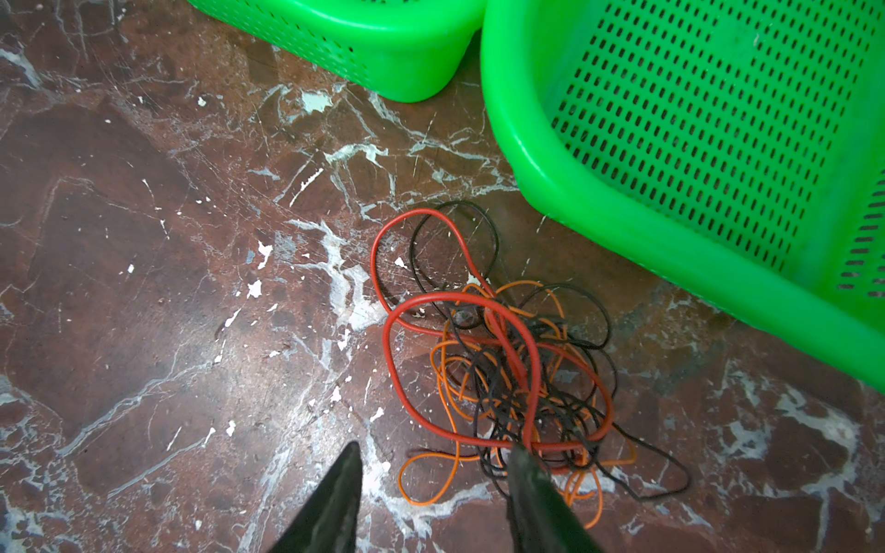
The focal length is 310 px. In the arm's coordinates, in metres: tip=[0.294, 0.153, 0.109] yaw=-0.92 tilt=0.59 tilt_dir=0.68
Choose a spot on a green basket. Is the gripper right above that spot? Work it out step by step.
Green basket: at (689, 123)
Going straight down, the gripper lands at: (431, 386)
Gap right in the picture ≈ 0.165 m
Gap up in the picture ≈ 0.152 m
Picture right, in the arm's axes = (cos(yaw), sin(yaw)) = (cos(-0.92), sin(-0.92)) = (0.606, -0.796)
Picture up, in the arm's axes = (-sin(yaw), cos(yaw)) = (0.796, 0.606)
Move = gap right · picture right + gap up · picture up = 0.165 · (0.606, -0.796) + 0.152 · (0.796, 0.606) = (0.221, -0.039) m
Goal = tip + move = (0.294, 0.153) + (0.221, -0.039) = (0.515, 0.114) m
Distance to move = √(0.221² + (-0.039)²) = 0.224 m
Lined up (within 0.02 m)? 0.224 ≥ 0.02, so no
